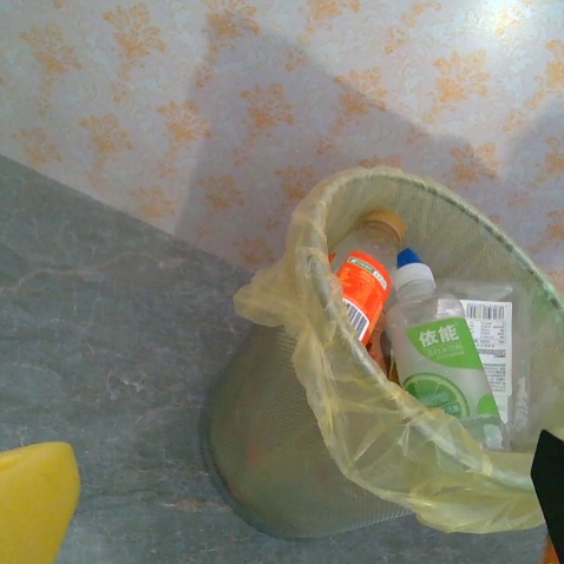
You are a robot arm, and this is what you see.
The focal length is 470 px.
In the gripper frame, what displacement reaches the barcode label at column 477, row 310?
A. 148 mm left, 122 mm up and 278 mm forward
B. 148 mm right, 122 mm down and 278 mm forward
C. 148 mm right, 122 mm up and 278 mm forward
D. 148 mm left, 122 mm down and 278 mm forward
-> B
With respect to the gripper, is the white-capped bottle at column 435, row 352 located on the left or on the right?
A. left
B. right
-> B
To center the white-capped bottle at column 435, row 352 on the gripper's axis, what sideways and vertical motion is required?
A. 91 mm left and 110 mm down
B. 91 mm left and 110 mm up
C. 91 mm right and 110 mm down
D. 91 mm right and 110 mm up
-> C
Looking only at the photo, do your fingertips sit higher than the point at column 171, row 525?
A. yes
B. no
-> A
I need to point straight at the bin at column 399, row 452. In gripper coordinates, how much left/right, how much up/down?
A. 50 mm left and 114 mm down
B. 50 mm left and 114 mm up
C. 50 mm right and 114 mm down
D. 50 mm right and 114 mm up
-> C
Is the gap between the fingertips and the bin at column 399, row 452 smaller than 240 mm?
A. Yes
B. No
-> A
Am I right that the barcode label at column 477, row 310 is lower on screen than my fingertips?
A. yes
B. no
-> B
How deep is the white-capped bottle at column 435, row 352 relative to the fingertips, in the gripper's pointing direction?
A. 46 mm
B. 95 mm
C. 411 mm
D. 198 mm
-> D
